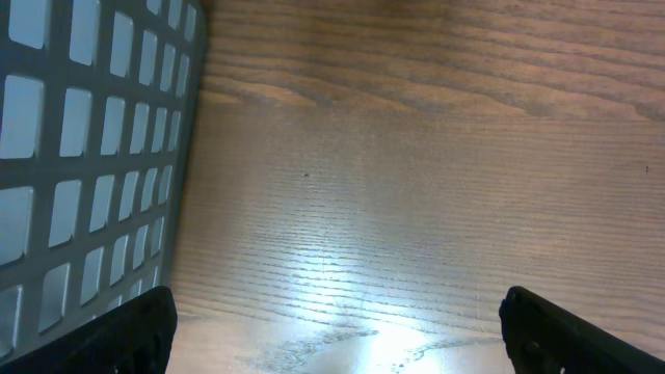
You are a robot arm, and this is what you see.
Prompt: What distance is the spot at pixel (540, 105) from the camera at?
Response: About 254 millimeters from the camera.

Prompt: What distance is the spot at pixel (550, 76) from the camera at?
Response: About 252 millimeters from the camera.

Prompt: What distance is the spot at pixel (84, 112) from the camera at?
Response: About 137 millimeters from the camera.

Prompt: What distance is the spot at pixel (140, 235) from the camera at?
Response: About 209 millimeters from the camera.

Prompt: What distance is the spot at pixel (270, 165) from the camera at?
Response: About 272 millimeters from the camera.

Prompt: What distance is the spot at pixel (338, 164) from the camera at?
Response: About 269 millimeters from the camera.

